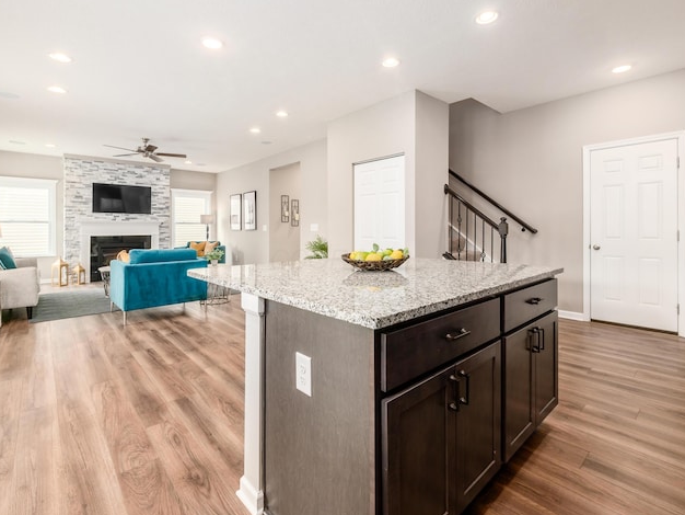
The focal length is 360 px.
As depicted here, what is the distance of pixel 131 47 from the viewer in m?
3.18

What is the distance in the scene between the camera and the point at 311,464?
44.8 inches

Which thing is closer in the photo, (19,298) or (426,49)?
(426,49)

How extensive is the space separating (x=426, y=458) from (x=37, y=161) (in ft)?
32.0

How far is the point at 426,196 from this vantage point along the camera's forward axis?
4.28 m

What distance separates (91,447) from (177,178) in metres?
8.83

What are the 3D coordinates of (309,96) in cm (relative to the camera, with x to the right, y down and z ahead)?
(-41, -194, 436)

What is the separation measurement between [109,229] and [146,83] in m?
5.28

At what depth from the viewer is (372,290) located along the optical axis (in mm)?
1234

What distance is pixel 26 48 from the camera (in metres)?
3.20

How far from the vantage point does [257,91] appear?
13.8ft

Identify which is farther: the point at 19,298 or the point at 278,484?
the point at 19,298

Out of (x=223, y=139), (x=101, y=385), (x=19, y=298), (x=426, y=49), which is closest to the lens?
(x=101, y=385)

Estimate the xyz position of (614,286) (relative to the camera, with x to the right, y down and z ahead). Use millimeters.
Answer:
(3093, 332, 4104)

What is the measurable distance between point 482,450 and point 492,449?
0.11m

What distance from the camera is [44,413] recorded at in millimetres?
2165

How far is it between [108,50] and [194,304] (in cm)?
351

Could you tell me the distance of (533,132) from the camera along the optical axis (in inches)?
183

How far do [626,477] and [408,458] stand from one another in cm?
130

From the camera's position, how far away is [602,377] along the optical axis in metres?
2.66

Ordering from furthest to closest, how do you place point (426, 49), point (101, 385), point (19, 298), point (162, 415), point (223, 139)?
point (223, 139) > point (19, 298) > point (426, 49) > point (101, 385) > point (162, 415)

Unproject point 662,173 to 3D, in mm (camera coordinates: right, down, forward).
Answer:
(3338, -872, 3770)

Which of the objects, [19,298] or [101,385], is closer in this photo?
[101,385]
